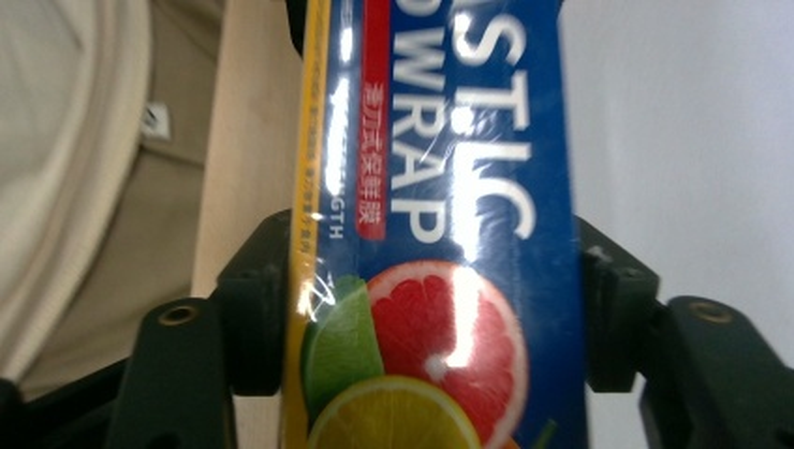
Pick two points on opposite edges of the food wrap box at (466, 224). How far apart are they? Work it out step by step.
Actual span ≈ 5.0 cm
Opposite edges: (293, 224), (573, 224)
Span in pixels = 573 - 293 = 280 px
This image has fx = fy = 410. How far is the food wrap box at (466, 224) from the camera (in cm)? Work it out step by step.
Distance from the camera = focal length * actual span / span in pixels = 410 * 5.0 / 280 = 7.3 cm
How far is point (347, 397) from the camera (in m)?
0.07
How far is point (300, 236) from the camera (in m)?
0.07
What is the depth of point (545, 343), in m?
0.07
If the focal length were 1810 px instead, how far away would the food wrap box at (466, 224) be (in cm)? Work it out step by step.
Distance from the camera = focal length * actual span / span in pixels = 1810 * 5.0 / 280 = 32.3 cm
